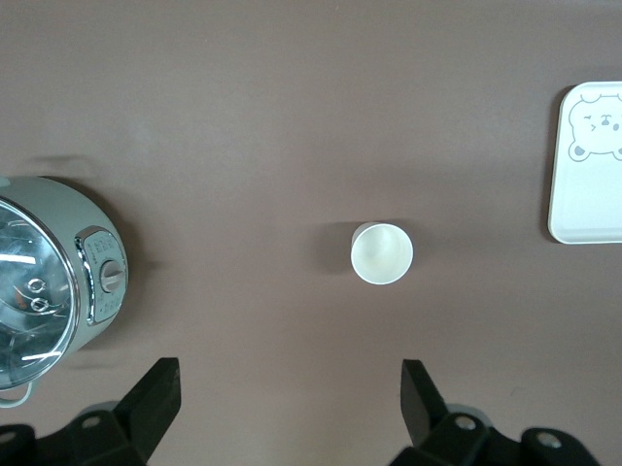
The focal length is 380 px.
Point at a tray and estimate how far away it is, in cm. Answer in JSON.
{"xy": [589, 194], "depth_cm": 53.3}
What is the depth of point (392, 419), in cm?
60.5
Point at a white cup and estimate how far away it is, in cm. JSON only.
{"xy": [381, 252], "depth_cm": 54.7}
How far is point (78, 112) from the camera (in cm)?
50.7
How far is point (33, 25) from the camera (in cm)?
48.5
